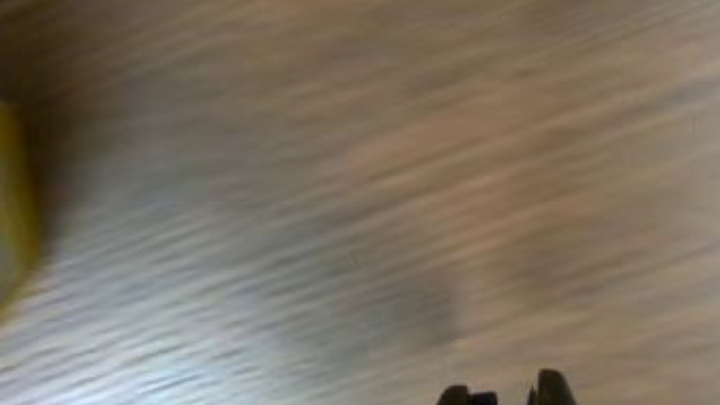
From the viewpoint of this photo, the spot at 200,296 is 113 mm away.
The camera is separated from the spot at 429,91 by 93 mm.
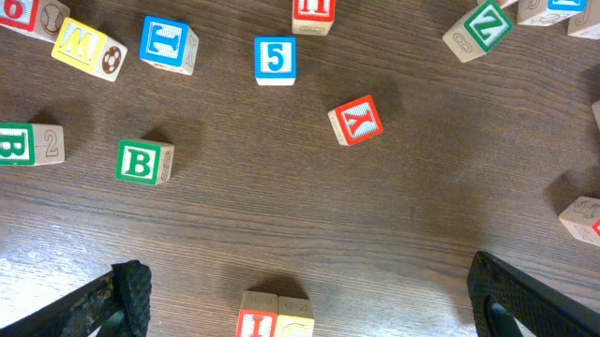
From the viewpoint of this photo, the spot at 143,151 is 220 mm away.
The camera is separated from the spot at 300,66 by 251 mm.
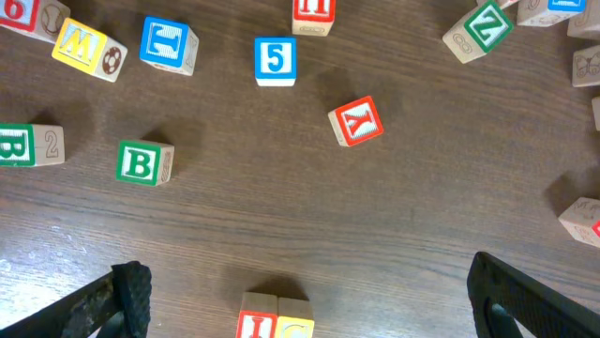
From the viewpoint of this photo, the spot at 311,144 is 260 mm away.
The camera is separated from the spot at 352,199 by 267 mm.
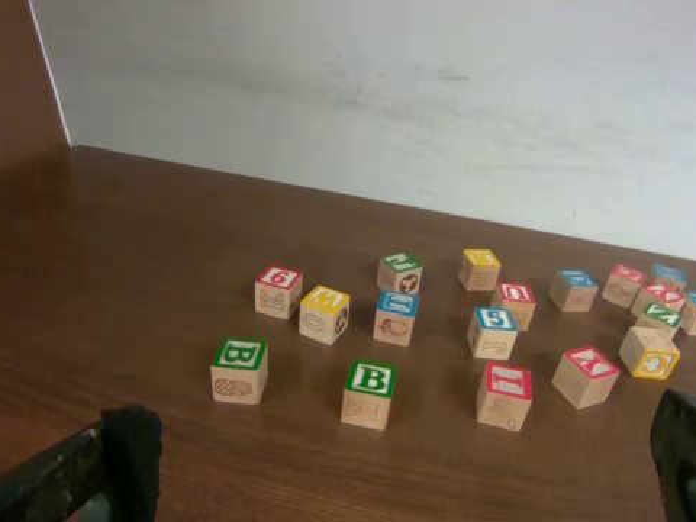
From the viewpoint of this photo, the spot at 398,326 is 373 mm away.
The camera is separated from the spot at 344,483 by 272 mm.
